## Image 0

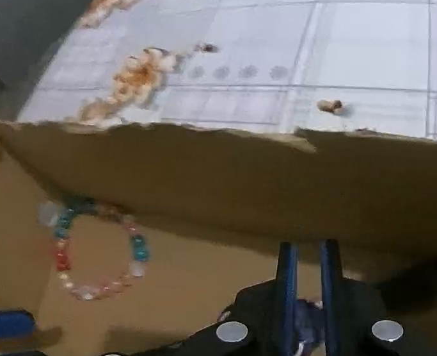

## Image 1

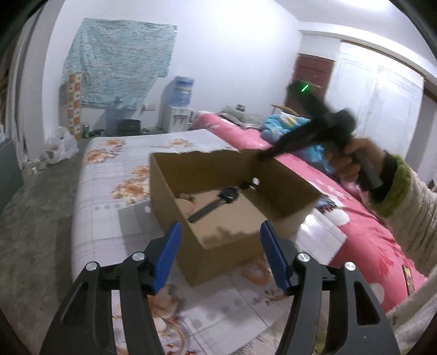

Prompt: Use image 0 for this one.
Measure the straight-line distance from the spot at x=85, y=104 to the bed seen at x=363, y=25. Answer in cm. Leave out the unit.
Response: 25.3

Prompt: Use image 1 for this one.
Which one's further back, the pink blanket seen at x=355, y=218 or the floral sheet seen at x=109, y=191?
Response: pink blanket

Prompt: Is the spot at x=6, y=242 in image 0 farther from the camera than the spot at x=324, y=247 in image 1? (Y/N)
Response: N

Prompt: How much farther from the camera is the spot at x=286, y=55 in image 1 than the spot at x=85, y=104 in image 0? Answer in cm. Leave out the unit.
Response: 190.4

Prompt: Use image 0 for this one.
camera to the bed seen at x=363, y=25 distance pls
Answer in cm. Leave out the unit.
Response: 26.5

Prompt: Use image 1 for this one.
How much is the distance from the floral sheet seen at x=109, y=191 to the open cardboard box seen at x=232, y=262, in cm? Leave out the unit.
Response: 31.4

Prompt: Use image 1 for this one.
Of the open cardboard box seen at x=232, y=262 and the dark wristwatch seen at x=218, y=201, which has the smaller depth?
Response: open cardboard box

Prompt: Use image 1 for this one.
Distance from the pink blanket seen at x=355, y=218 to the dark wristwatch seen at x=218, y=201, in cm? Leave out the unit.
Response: 47.6

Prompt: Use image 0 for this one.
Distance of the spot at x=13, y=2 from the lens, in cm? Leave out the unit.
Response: 125.7

